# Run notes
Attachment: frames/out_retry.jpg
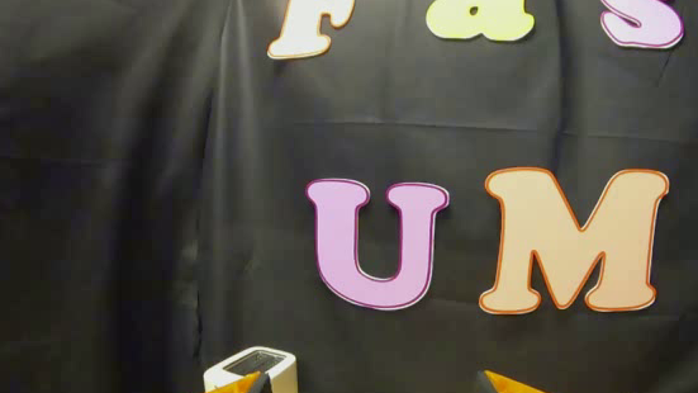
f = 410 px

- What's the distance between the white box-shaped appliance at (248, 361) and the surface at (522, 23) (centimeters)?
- About 92.9 cm
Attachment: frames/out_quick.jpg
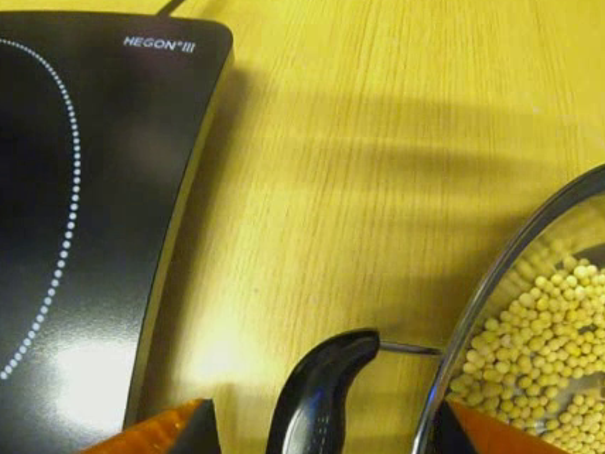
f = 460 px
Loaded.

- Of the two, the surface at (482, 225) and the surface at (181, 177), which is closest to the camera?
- The surface at (181, 177)
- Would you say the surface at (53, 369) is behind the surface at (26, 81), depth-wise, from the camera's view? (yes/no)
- No
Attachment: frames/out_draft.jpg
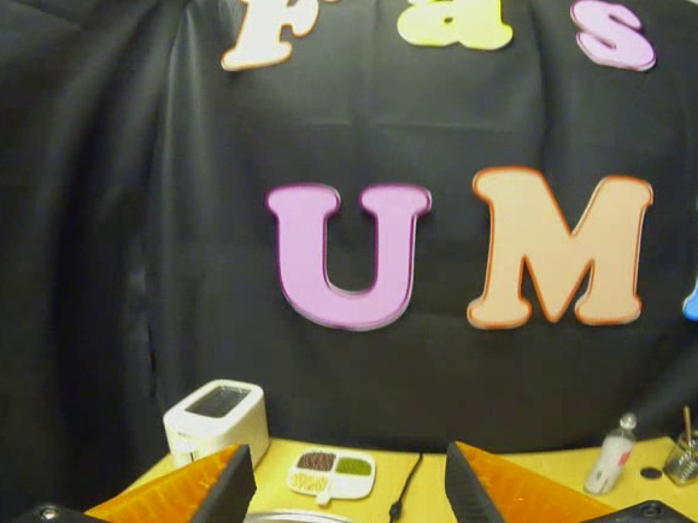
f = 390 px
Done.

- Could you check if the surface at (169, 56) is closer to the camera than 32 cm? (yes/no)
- No
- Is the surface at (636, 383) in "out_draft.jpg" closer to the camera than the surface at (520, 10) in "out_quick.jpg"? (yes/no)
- No
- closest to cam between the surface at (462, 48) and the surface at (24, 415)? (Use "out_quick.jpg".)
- The surface at (24, 415)
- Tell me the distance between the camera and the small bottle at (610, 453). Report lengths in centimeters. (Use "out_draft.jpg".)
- About 44.3 cm
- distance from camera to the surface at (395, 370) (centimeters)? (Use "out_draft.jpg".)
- About 65.3 cm
